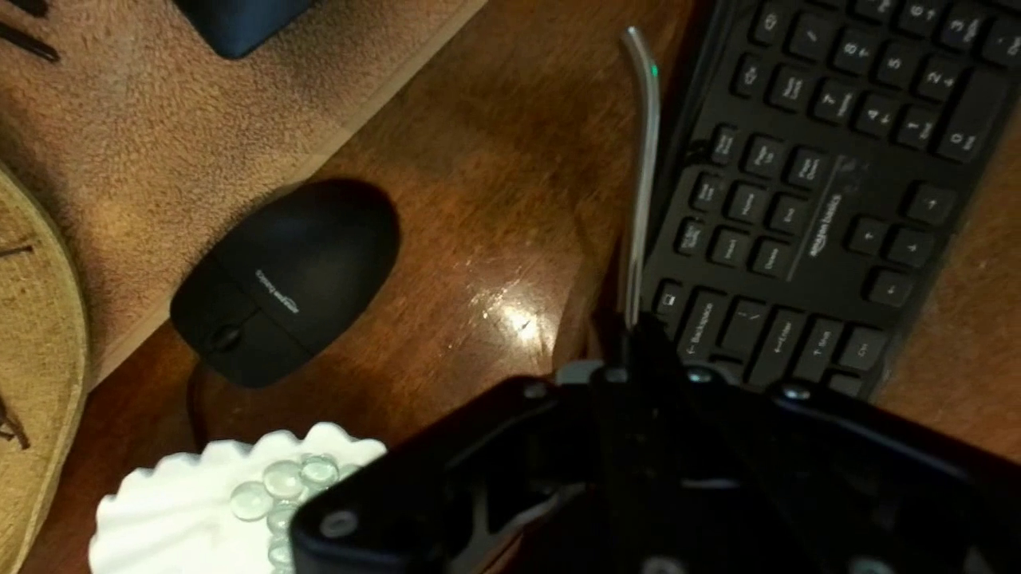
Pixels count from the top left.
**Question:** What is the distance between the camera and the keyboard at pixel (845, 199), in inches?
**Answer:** 9.6 inches

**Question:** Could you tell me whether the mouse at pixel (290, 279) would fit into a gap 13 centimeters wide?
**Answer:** Yes

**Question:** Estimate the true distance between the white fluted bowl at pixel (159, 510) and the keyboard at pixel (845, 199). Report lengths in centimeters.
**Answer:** 32.7 centimeters

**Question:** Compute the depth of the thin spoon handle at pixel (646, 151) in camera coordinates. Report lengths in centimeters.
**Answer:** 16.1 centimeters

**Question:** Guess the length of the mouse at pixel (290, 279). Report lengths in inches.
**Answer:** 4.1 inches

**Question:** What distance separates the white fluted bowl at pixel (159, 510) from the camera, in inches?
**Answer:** 10.3 inches

